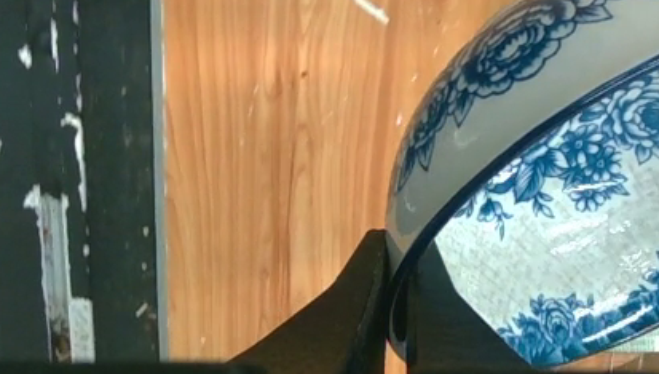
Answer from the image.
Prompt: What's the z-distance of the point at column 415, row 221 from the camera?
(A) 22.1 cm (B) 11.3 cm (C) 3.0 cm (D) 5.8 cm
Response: B

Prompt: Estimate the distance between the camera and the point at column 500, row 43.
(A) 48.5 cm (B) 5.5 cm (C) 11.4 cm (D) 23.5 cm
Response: C

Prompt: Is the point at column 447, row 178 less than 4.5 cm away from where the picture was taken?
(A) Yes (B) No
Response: B

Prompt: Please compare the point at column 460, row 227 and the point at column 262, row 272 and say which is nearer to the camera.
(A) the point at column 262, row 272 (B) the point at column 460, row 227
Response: B

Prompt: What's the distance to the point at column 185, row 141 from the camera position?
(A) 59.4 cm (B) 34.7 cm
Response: B

